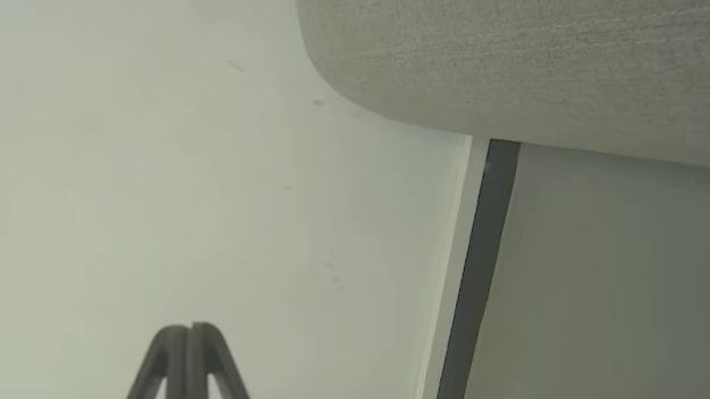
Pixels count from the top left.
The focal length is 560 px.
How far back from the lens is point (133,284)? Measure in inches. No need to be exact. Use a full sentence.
From where the picture was taken, point (133,284) is about 23 inches away.

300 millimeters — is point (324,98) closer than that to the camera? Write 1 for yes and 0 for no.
0

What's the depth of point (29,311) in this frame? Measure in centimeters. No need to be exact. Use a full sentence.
The distance from the camera to point (29,311) is 53 centimeters.

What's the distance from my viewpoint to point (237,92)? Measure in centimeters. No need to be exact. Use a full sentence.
In this image, the depth of point (237,92) is roughly 59 centimeters.

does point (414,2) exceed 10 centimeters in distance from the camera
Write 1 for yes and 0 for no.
1

